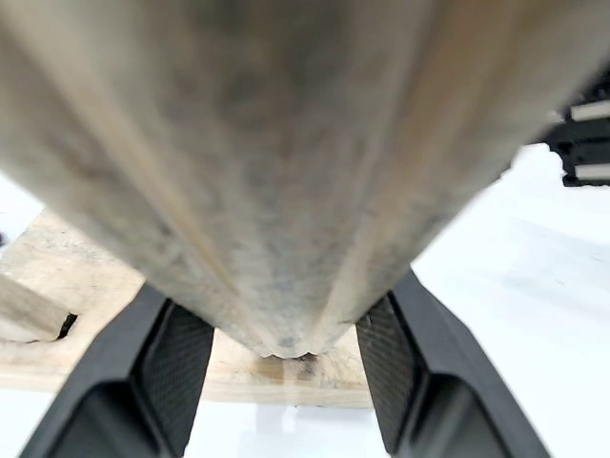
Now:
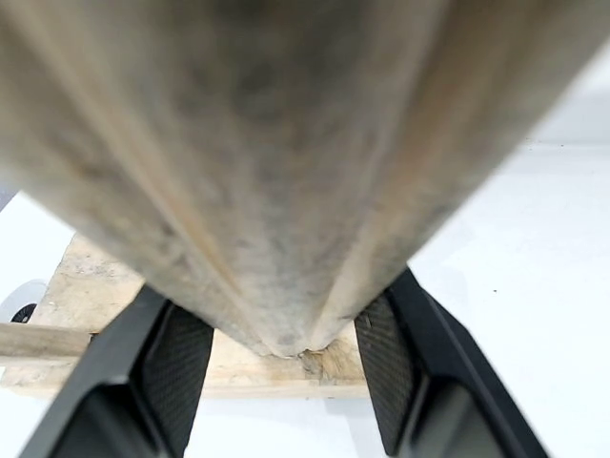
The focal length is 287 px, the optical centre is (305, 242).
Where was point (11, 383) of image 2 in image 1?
out of view
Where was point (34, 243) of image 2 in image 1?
hidden
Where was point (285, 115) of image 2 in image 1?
moved
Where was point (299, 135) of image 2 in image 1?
moved
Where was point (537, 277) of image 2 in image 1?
hidden
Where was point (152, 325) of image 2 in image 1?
on the gripper
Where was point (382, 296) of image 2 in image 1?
on the gripper
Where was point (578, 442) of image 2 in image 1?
out of view
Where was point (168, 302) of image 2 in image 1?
on the gripper
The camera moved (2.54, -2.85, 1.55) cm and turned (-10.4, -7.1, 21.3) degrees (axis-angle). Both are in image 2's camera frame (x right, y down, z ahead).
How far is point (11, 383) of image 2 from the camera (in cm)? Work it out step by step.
In image 1: out of view, so can't triangulate
Depth ≈ 13.7 cm
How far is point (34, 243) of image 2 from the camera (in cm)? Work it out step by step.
In image 1: hidden, so can't triangulate
Depth ≈ 27.9 cm
